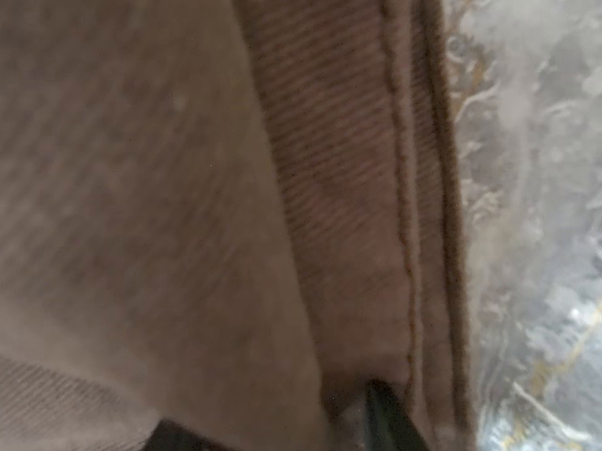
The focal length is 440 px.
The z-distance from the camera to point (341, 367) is 3.7 in.
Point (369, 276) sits 3.4 in from the camera.
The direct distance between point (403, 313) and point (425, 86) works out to 1.7 in.
